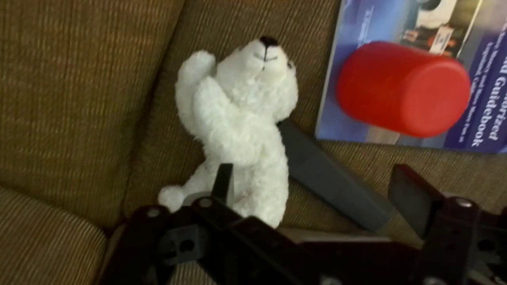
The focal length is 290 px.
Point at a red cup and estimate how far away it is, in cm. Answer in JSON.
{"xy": [400, 88], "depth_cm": 20.1}
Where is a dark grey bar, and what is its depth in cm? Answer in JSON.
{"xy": [336, 178], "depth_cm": 29.5}
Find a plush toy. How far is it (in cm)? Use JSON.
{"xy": [245, 126], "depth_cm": 21.6}
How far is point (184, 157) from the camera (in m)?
0.296
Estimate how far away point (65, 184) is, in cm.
27.5
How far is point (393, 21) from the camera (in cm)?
26.2
